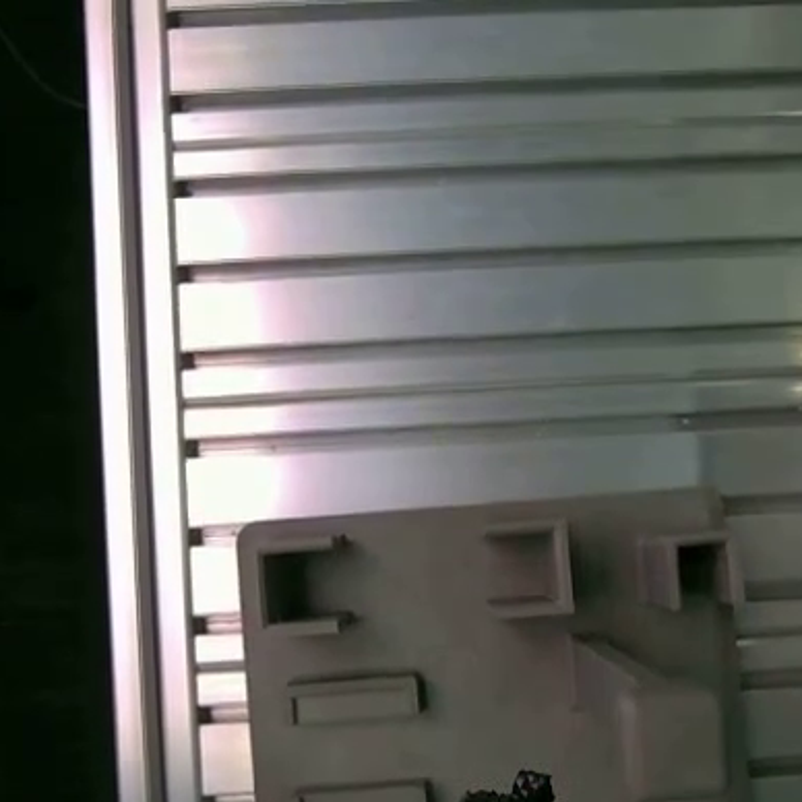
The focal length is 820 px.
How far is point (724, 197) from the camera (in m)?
0.376
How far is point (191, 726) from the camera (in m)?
0.364
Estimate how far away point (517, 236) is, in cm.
37.3
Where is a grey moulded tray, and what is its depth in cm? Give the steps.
Position in the image: (437, 652)
Edges: (250, 725), (737, 690)
Apparent size = √((737 − 250)² + (725 − 690)²) = 488 px
Physical size ≈ 21.6 cm
Distance from the camera = focal length × physical size ÷ apparent size = 820 × 21.6 ÷ 488 = 36.3 cm
